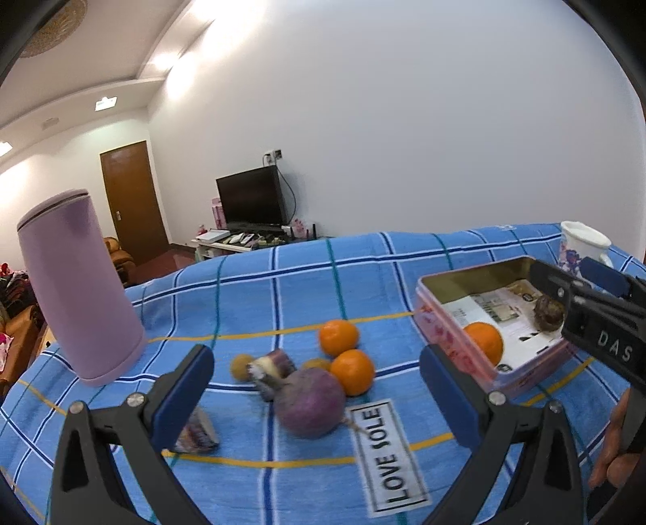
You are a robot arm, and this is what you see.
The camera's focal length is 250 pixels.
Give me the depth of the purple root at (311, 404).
13.9 cm.
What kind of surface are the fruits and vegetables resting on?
They are resting on a blue plaid cloth with white, dark blue and yellow stripes.
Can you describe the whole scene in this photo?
Two dark grippers reach in over a blue plaid cloth holding orange fruits, a purple root vegetable, a pink-sided tray, a white cup and a tall mauve cylinder. A hand shows at the right edge. Behind the cloth is a room with pale walls, a dark screen on a low stand and a brown door.
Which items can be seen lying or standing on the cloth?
There are orange fruits, a purple root vegetable, smaller yellowish-brown round items, purplish-brown pieces, a pink-sided tray, a white cup and a tall mauve cylinder.
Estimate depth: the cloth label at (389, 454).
13.0 cm.
